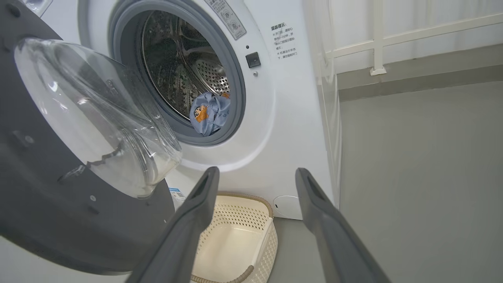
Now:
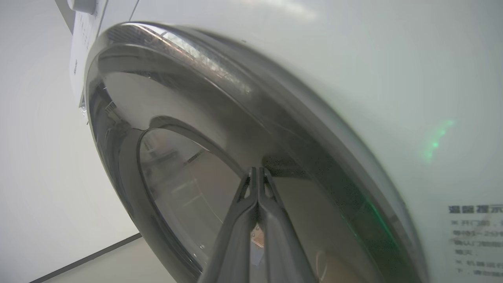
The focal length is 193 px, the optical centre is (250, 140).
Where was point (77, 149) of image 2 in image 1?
out of view
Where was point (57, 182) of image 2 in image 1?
out of view
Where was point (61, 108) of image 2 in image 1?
out of view
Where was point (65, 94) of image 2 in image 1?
out of view
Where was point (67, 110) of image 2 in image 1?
out of view
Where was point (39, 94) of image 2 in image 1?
out of view
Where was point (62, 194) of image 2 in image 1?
out of view
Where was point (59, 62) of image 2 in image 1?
out of view
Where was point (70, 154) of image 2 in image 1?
out of view
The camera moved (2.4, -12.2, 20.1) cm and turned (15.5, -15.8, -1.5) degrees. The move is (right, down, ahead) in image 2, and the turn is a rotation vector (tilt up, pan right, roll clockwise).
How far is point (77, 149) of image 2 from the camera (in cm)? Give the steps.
Match in image 1: out of view, so can't triangulate
Depth ≈ 131.3 cm
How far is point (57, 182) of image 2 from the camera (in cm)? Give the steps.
Match in image 1: out of view, so can't triangulate
Depth ≈ 133.3 cm
